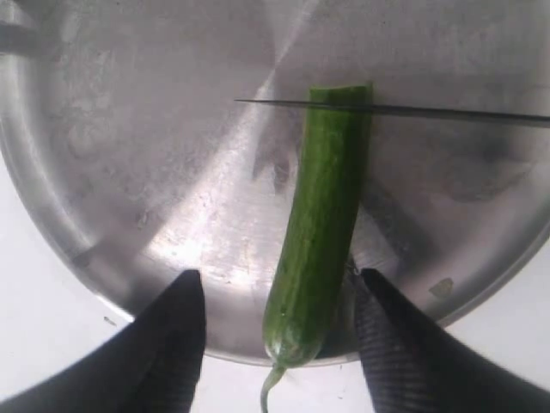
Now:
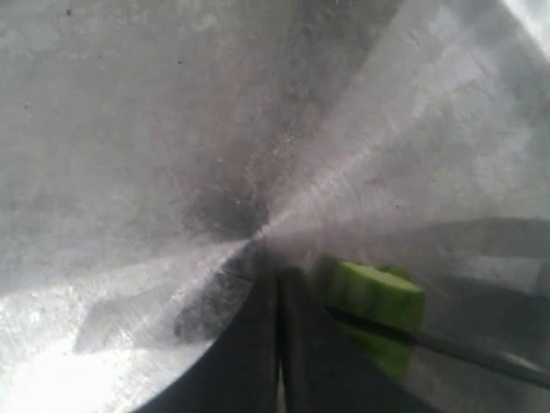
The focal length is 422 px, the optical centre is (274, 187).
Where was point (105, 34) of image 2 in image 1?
out of view
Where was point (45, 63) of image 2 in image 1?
out of view
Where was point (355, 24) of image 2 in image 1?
out of view
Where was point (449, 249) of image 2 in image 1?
[428, 50]
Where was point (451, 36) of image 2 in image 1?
out of view
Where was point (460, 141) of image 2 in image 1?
out of view
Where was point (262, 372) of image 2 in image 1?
on the gripper
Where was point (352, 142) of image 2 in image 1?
out of view
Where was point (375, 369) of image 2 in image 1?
on the gripper
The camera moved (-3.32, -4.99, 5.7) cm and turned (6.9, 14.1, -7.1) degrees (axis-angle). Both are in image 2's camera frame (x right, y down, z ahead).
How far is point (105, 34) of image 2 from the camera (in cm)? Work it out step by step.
In image 1: out of view, so can't triangulate
Depth ~ 13.5 cm
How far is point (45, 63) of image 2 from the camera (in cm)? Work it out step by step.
In image 1: out of view, so can't triangulate
Depth ~ 13.2 cm
